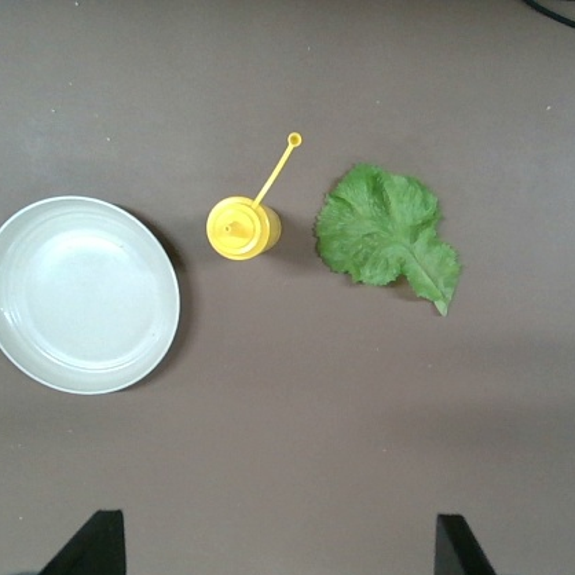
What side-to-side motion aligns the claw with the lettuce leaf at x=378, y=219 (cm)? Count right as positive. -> 7.2
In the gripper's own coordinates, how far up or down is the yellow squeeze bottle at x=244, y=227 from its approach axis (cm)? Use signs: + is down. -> -10.9
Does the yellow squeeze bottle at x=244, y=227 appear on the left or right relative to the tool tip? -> left
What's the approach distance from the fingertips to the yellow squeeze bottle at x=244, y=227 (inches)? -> 9.4
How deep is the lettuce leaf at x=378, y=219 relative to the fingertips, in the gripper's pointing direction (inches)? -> 14.8
